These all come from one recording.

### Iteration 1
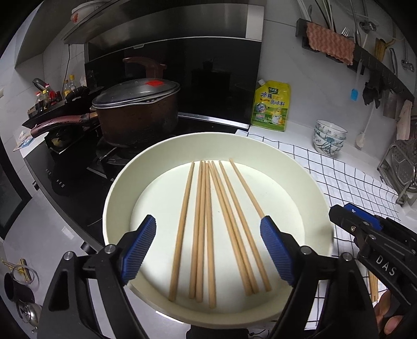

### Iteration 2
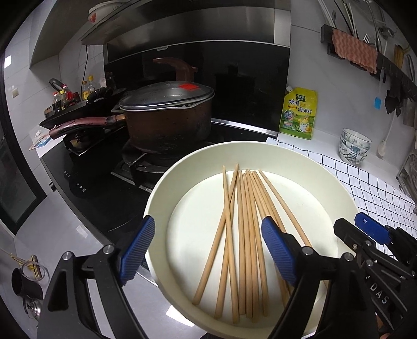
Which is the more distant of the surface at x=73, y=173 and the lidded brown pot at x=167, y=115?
the surface at x=73, y=173
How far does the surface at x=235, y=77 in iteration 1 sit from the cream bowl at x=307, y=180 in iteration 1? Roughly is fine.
377 mm
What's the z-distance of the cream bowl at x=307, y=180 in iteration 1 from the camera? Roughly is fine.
218 mm
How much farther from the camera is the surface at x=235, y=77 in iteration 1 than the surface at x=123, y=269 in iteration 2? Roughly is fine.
361 mm
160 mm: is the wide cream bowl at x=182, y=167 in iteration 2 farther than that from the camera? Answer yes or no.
yes
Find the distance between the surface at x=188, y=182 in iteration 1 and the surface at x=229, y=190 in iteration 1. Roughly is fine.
68 mm
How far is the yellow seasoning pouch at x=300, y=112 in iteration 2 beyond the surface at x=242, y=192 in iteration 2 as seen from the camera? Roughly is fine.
200 mm
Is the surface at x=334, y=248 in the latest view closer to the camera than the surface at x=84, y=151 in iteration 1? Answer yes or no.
yes
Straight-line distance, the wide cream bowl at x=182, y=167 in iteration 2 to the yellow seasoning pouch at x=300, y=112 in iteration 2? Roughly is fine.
461 mm
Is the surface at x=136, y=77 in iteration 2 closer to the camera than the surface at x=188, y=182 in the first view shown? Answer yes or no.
no
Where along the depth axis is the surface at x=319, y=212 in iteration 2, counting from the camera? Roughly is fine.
219 mm
